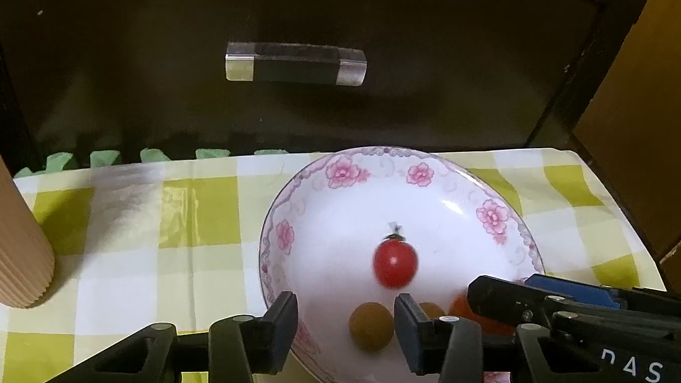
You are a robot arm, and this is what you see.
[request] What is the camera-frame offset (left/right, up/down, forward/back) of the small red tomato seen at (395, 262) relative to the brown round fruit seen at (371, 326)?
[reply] 0.7 inches to the right / 1.2 inches up / 1.2 inches forward
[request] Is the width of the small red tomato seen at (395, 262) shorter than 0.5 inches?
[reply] no
